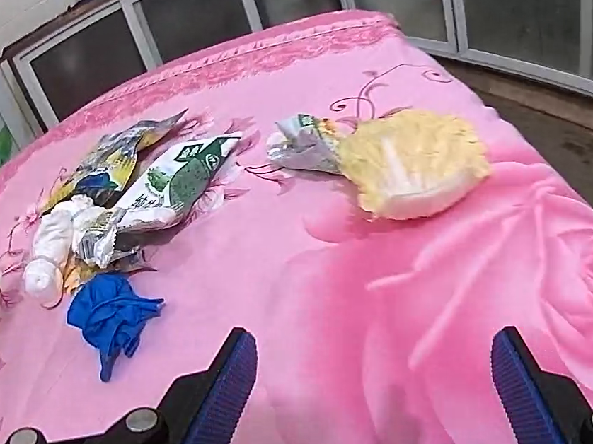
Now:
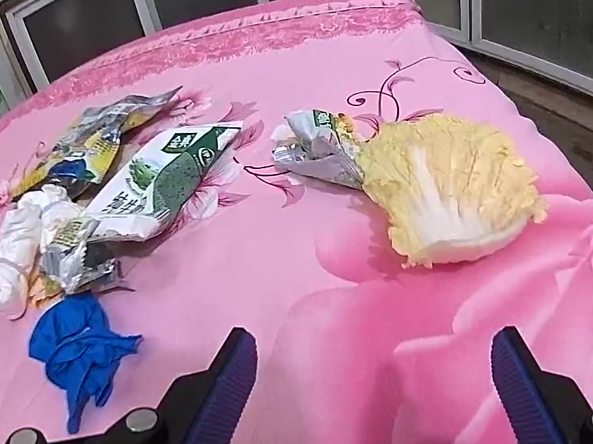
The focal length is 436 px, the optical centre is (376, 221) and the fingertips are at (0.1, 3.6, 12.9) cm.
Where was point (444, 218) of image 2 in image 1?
[408, 187]
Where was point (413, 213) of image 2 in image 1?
[380, 184]
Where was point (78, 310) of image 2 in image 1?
[110, 281]
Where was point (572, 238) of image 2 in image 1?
[519, 193]
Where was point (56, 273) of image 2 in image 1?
[90, 256]
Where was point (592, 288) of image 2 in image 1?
[534, 229]
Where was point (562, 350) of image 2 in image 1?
[507, 279]
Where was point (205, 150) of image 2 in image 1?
[211, 157]
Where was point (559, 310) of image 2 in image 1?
[503, 248]
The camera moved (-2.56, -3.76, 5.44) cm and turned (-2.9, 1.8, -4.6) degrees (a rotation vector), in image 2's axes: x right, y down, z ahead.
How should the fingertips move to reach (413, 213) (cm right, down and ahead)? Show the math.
Same point in image 1: (380, 184)
Lens distortion: small
With the camera's turn undone = (380, 184) rotated by (2.9, -1.8, 4.6) degrees = (370, 162)
Shift in y = 162 - 213 = -51 px
Pixels from centre = 162 - 221 = -59 px
Depth = (focal length * move down - pixels from centre * move ahead) / shift = (436 * (-3.76) - (-59) * 5.44) / (-51) = (-1639.36 - (-320.96)) / (-51) = -1318.4 / (-51) = 25.9 cm
Right of the camera = (x - centre x) * depth / focal length = (413 - 376) * 25.9 / 436 = 2.2 cm
Down from the camera = (y - centre y) * depth / focal length = (213 - 221) * 25.9 / 436 = -0.5 cm
From the fingertips = (right, down, depth) - fingertips = (2.2, -0.5, 25.9) - (0.1, 3.6, 12.9) = (2.1, -4.1, 13.0) cm
Between the fingers? no
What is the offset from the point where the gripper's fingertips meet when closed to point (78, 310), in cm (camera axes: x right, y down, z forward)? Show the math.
Same point in image 1: (110, 281)
Lens distortion: too large to triangulate
Estimated depth ≈ 20.5 cm
Right of the camera ≈ -17.2 cm
Down from the camera ≈ 5.2 cm
From the fingertips = (right, down, depth) - fingertips = (-17.2, 5.2, 20.5) - (0.1, 3.6, 12.9) = (-17.3, 1.6, 7.6) cm
Between the fingers? no
